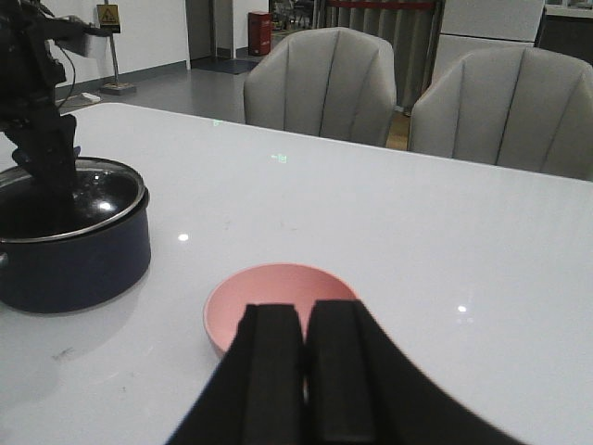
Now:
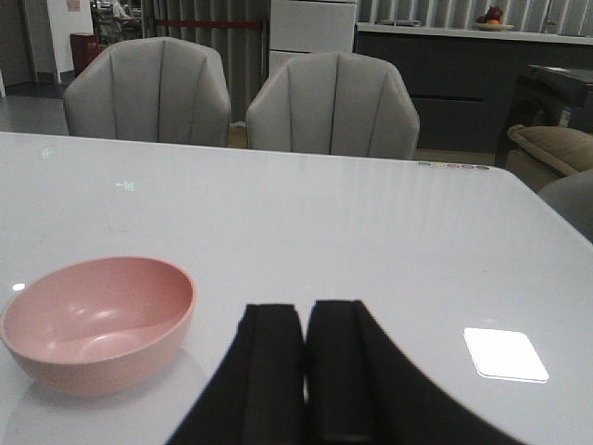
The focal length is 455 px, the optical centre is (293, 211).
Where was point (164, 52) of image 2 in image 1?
[337, 43]
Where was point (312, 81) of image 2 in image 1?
[489, 79]
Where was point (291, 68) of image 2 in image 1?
[467, 63]
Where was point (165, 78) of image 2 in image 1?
[335, 69]
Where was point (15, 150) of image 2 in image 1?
[205, 136]
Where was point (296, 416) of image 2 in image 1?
on the gripper
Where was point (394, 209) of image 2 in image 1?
[574, 244]
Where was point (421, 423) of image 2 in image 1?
on the gripper
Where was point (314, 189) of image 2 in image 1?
[481, 207]
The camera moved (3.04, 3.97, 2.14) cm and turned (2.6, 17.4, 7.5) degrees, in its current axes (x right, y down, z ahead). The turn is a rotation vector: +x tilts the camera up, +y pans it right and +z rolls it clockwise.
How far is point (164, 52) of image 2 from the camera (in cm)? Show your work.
Same point in image 1: (337, 43)
Lens distortion: small
Corrected for the turn = (337, 43) rotated by (-2.6, -17.4, -7.5) degrees = (177, 67)
Shift in y = 67 - 52 = 15 px
Pixels from centre = 67 - 211 = -144 px
Depth = (focal length * move down - pixels from centre * move ahead) / shift = (455 * 3.97 - (-144) * 2.14) / 15 = (1806.35 - (-308.16)) / 15 = 2114.51 / 15 = 141.0 cm
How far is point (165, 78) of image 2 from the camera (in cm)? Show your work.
Same point in image 1: (335, 69)
Lens distortion: small
Corrected for the turn = (335, 69) rotated by (-2.6, -17.4, -7.5) degrees = (178, 93)
Shift in y = 93 - 78 = 15 px
Pixels from centre = 93 - 211 = -118 px
Depth = (focal length * move down - pixels from centre * move ahead) / shift = (455 * 3.97 - (-118) * 2.14) / 15 = (1806.35 - (-252.52)) / 15 = 2058.87 / 15 = 137.3 cm
